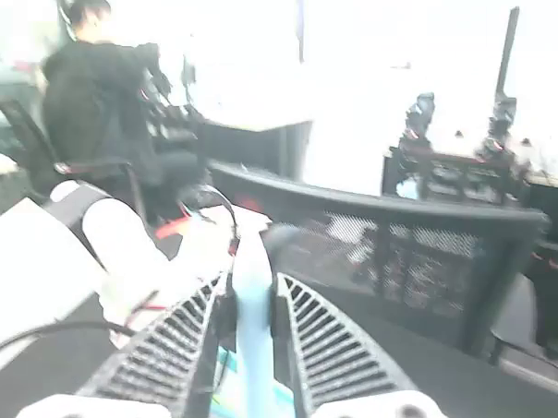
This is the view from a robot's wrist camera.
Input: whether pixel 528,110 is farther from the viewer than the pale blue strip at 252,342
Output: Yes
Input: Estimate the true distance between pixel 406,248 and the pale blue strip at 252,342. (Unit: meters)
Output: 0.469 m
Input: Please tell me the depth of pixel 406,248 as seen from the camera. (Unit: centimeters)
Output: 56.7 cm
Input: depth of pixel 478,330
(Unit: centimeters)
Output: 56.7 cm
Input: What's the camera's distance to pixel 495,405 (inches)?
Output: 17.7 in
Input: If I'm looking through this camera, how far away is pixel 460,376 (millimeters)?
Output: 487 mm
